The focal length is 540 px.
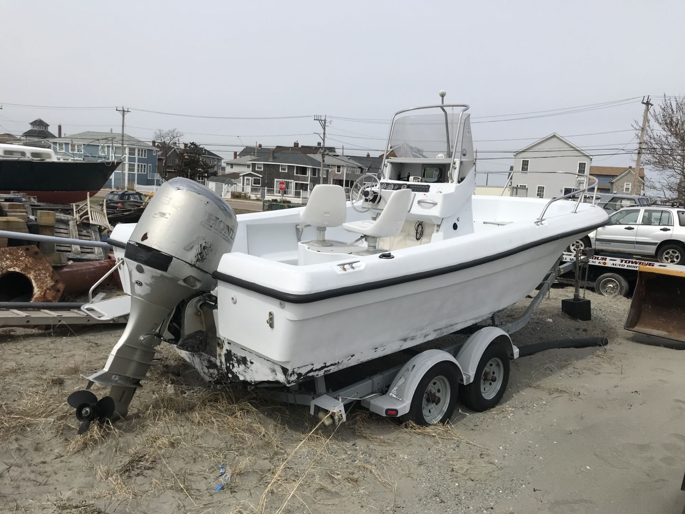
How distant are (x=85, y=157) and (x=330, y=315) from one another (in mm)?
14355

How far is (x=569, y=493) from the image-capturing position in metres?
3.18

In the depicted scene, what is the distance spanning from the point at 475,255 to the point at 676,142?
65.3ft

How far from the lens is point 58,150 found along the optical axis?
508 inches

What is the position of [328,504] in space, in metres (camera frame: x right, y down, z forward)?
(-0.07, 1.34, 2.91)

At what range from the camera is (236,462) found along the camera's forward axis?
323 centimetres

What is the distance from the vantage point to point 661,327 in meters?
6.33

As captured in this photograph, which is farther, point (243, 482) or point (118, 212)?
point (118, 212)

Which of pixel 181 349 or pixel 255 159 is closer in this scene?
pixel 181 349

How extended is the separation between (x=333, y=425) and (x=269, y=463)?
66 cm

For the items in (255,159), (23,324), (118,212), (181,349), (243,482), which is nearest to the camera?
(243,482)

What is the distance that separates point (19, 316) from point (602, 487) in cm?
493

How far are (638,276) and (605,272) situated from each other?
2787mm

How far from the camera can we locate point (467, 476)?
331cm

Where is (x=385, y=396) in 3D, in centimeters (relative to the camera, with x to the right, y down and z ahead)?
(30, 99, 380)

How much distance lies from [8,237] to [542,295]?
18.1ft

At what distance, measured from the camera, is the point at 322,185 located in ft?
15.1

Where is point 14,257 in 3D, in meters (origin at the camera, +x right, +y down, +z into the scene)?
(-3.35, 0.01, 5.50)

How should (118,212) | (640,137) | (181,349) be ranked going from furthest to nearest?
(640,137) → (118,212) → (181,349)

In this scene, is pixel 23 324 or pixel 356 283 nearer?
pixel 356 283

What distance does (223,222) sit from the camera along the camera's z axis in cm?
354

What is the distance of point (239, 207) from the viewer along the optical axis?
34.9 meters

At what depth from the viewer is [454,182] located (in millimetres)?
5418
